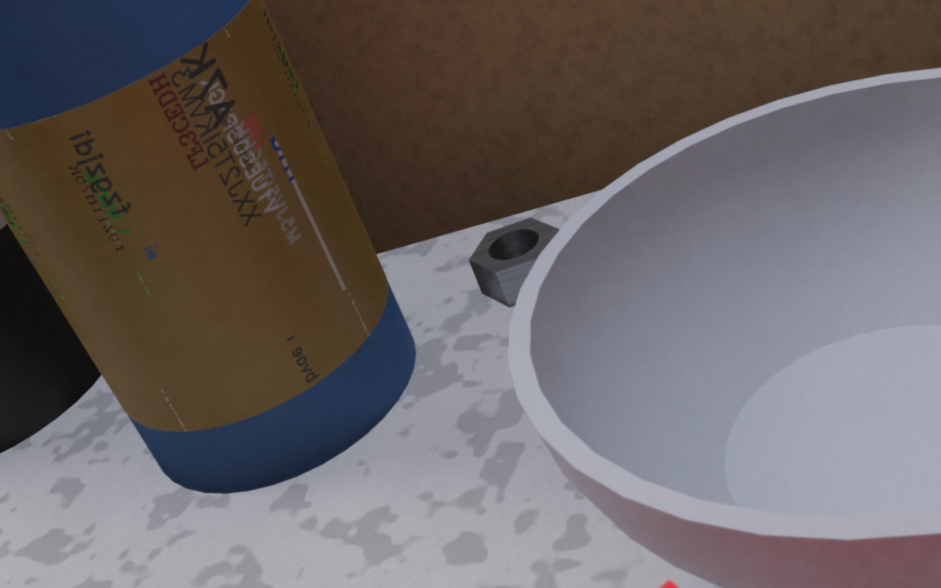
Q1. Need to know the nearer one: the point at (298, 215) or the nut at (506, 247).
A1. Should be the point at (298, 215).

Q2. For this image, determine the depth of the point at (925, 479).
A2. 163 mm.

Q3. Compare the depth of the point at (359, 192) and the point at (436, 536); which is closer to the camera?
A3. Pretty sure it's the point at (436, 536).

Q4. For the log: distance between the nut at (506, 247) and the point at (359, 192)?
A4. About 39 mm, straight-line.

Q5. In three-dimensional space, how far apart are the point at (298, 215) and the point at (29, 106)?
A5. About 45 mm apart.

Q6. What's the depth to the point at (204, 26)?
A6. It's roughly 183 mm from the lens.

Q7. Looking at this photo, what's the depth of the point at (506, 456)?
A7. The camera is 202 mm from the point at (506, 456).

